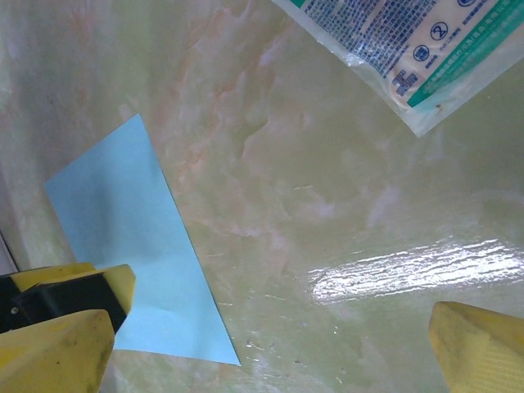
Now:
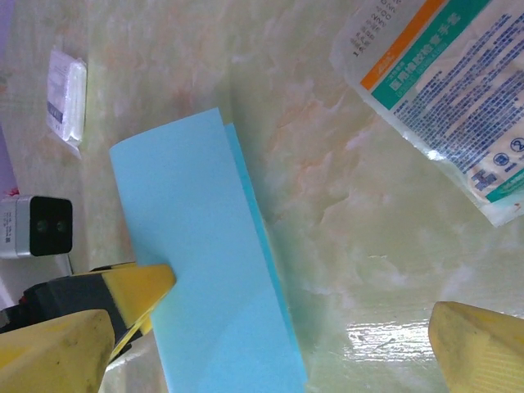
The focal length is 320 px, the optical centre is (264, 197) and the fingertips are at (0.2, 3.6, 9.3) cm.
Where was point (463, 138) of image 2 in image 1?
[381, 32]
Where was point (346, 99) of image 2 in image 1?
[254, 2]
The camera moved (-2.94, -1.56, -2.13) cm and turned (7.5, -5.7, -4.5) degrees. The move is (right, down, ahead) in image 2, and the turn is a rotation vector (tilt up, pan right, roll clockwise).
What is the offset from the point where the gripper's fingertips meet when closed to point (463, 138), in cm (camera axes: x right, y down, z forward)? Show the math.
In image 1: (381, 32)
Lens distortion: small
Corrected for the turn = (381, 32) rotated by (-7.5, 5.7, 4.5) degrees = (422, 87)
Parallax in y = 87 − 138 = -51 px
Pixels from centre = 87 − 197 = -110 px
Depth = (focal length × move down − pixels from centre × move ahead) / parallax = (320 × (-1.56) − (-110) × (-2.13)) / (-51) = (-499.2 − 234.3) / (-51) = -733.5 / (-51) = 14.4 cm
Right of the camera ≈ 9.1 cm
Down from the camera ≈ -2.7 cm
Offset = (right, down, depth) − fingertips = (9.1, -2.7, 14.4) − (0.2, 3.6, 9.3) = (8.9, -6.3, 5.1) cm
Would the fingertips close on that exact spot? no
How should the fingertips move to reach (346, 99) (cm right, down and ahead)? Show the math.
In image 1: (254, 2)
Lens distortion: small
Corrected for the turn = (254, 2) rotated by (-7.5, 5.7, 4.5) degrees = (298, 56)
Parallax in x = 298 − 346 = -48 px
Pixels from centre = 298 − 264 = 34 px
Depth = (focal length × move right − pixels from centre × move ahead) / parallax = (320 × (-2.94) − 34 × (-2.13)) / (-48) = (-940.8 − (-72.42)) / (-48) = -868.38 / (-48) = 18.1 cm
Right of the camera = (x − centre x) × depth / focal length = (346 − 264) × 18.1 / 320 = 4.6 cm
Down from the camera = (y − centre y) × depth / focal length = (99 − 197) × 18.1 / 320 = -5.5 cm
Offset = (right, down, depth) − fingertips = (4.6, -5.5, 18.1) − (0.2, 3.6, 9.3) = (4.4, -9.1, 8.8) cm
Would the fingertips close on that exact spot? no
